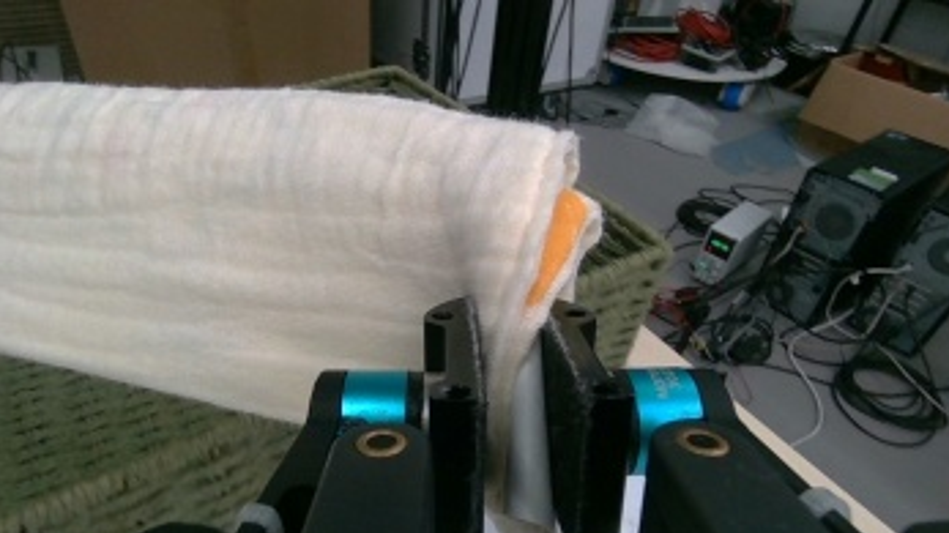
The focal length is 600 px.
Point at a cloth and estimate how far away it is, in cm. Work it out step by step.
Location: (203, 247)
Opposite edges: (172, 391), (248, 91)
Size in pixels = sqrt((248 - 172)^2 + (391 - 91)^2) = 309 px
True size: about 8.7 cm
Distance = focal length * true size / size in pixels = 600 * 8.7 / 309 = 16.9 cm
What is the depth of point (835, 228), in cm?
128.4
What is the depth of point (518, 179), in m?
0.110
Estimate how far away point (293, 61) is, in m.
1.617
